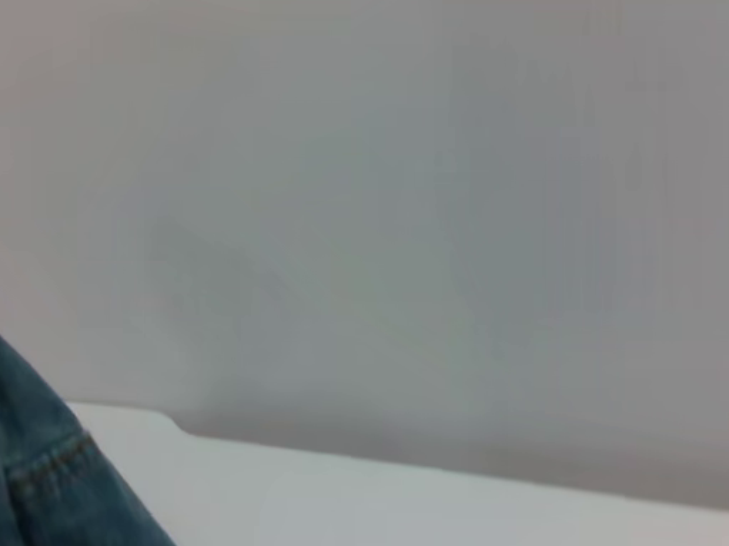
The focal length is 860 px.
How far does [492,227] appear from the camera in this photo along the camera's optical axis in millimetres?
381

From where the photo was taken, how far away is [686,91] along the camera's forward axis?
0.322 meters

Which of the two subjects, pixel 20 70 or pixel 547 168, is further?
pixel 20 70

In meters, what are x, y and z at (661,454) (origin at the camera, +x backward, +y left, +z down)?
(-0.376, -0.128, 0.079)

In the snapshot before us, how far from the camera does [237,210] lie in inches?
17.69

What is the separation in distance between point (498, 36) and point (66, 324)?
0.332 metres

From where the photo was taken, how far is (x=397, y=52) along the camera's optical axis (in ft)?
1.236

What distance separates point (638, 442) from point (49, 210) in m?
0.353

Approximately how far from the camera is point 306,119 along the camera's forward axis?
0.411 meters

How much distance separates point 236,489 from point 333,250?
4.97 inches

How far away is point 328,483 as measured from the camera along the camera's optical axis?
414 millimetres

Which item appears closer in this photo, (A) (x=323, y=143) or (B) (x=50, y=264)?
(A) (x=323, y=143)

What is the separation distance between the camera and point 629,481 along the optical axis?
1.273 ft

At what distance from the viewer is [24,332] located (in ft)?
1.847

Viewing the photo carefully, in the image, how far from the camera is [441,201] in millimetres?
390

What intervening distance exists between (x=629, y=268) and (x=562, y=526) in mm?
109

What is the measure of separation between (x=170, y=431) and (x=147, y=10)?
0.234 m

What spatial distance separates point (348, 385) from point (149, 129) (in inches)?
6.76

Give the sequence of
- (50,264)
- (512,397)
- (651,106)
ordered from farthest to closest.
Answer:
(50,264) → (512,397) → (651,106)

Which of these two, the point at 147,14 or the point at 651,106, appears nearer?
the point at 651,106

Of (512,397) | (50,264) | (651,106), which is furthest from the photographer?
(50,264)

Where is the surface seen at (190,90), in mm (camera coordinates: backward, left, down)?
(-438, 88, -92)

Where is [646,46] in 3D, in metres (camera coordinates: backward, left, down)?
(-0.325, -0.105, -0.084)
